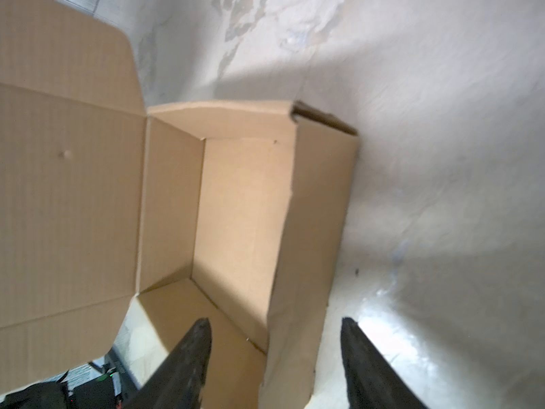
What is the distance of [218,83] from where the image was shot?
0.206 metres

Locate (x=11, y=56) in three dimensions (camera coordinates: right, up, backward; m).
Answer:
(-0.142, 0.075, -0.125)

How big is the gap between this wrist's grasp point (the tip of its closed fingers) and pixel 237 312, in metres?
0.105

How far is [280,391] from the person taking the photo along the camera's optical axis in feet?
0.380

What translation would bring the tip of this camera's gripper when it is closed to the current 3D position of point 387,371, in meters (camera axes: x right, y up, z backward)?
(0.032, 0.005, 0.029)

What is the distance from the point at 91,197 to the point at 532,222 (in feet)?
0.772

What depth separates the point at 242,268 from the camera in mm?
186

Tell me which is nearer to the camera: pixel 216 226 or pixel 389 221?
pixel 389 221

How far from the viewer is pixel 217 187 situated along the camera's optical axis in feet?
0.681

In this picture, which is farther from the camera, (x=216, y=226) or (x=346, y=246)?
(x=216, y=226)

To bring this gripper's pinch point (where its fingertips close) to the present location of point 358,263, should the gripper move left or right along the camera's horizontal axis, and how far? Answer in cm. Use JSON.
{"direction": "right", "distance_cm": 4.4}

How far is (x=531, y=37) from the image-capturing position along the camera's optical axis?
0.078 metres

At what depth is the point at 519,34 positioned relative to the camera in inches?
3.17

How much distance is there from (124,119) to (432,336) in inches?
8.71

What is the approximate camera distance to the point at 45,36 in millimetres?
132

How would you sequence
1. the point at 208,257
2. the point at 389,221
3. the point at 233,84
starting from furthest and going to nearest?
the point at 208,257 > the point at 233,84 > the point at 389,221

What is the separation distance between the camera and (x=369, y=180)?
117 mm

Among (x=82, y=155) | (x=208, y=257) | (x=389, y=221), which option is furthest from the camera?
(x=208, y=257)

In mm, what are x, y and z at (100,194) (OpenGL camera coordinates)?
(-124, 7, -167)

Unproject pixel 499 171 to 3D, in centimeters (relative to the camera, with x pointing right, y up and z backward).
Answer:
(8.5, 1.1, -8.5)

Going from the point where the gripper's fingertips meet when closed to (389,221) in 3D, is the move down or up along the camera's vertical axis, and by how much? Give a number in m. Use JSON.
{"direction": "up", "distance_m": 0.042}

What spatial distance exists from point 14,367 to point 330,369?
20.2cm

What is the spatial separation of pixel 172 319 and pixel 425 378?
6.82 inches

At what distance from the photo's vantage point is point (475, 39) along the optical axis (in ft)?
0.289

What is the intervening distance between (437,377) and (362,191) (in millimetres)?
82

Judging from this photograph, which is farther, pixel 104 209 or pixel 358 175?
pixel 104 209

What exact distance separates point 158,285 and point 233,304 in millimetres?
79
